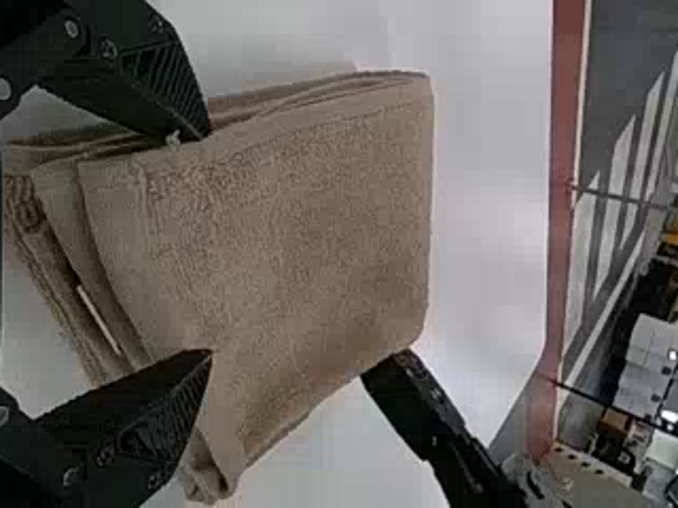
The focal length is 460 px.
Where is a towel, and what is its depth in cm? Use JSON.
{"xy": [234, 244], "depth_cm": 20.4}
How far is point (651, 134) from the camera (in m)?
4.987
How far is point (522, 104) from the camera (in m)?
0.453
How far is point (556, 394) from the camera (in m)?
5.083
